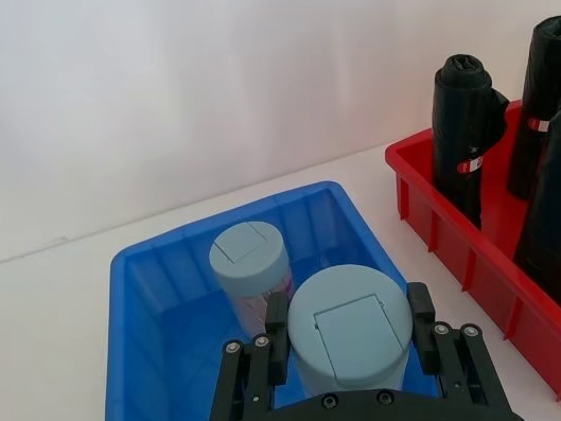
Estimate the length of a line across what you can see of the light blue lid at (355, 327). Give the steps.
Physical size ≈ 4.8 cm
Edges: (289, 332), (411, 323)
Apparent size = √((411 − 289)² + (332 − 323)²) = 122 px
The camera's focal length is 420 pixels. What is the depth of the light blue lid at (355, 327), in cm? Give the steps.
Distance = focal length × physical size ÷ apparent size = 420 × 4.8 ÷ 122 = 16.5 cm
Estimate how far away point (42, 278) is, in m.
0.373
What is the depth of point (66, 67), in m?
0.326
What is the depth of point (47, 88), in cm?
32.8
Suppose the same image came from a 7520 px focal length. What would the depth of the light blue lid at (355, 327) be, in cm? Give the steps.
Distance = focal length × physical size ÷ apparent size = 7520 × 4.8 ÷ 122 = 295.9 cm
